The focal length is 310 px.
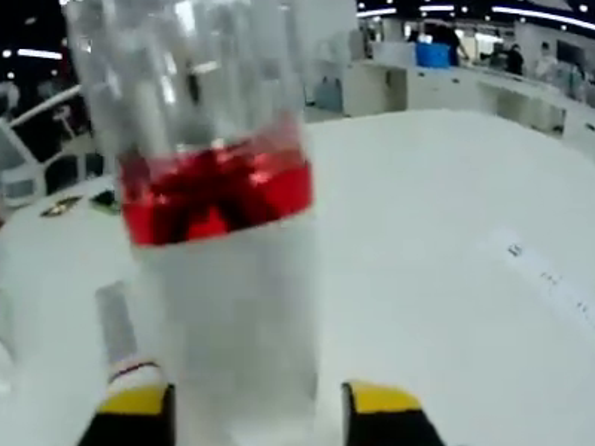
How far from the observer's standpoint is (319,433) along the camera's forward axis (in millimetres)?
120

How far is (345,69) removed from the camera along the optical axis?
3.27m

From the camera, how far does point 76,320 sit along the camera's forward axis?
0.613 ft

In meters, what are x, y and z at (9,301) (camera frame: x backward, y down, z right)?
(-0.204, 0.073, -0.286)

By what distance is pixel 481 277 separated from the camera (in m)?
0.20

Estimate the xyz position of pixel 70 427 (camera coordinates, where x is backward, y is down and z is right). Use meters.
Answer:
(-0.111, 0.114, -0.124)

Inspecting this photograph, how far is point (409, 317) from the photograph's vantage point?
0.585 ft

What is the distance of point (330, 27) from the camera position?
3715mm

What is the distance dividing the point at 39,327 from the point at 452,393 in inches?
11.58

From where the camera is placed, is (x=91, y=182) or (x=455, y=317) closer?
(x=455, y=317)

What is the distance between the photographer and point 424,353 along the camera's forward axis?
0.15 metres

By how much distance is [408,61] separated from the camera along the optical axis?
2.62 meters

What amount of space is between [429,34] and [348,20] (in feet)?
4.54

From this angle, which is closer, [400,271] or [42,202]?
[400,271]

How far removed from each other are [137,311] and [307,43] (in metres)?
4.41

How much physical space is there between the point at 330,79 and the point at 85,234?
405.9 centimetres

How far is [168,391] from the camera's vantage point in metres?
0.09

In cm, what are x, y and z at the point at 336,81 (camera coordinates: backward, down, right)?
(-373.0, -184.0, 54.7)

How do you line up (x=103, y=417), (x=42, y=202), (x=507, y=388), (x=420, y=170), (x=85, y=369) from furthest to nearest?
1. (x=42, y=202)
2. (x=420, y=170)
3. (x=85, y=369)
4. (x=507, y=388)
5. (x=103, y=417)

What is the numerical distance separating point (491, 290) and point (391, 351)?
96mm

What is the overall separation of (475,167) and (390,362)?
1.124 ft

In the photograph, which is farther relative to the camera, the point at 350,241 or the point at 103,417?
the point at 350,241

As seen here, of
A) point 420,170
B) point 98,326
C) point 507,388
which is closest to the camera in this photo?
point 507,388
